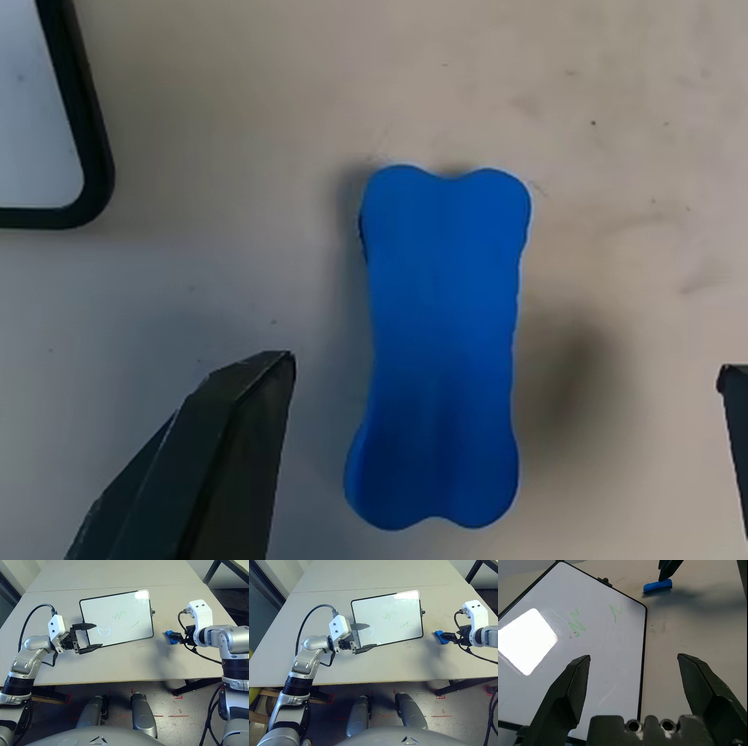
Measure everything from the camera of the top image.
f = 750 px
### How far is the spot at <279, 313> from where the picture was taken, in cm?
15.7

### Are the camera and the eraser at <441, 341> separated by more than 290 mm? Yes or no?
no

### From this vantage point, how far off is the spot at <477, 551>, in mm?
143

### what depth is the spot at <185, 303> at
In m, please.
0.160

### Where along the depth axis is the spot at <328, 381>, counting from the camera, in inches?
6.0

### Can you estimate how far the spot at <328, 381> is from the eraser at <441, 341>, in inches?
1.2

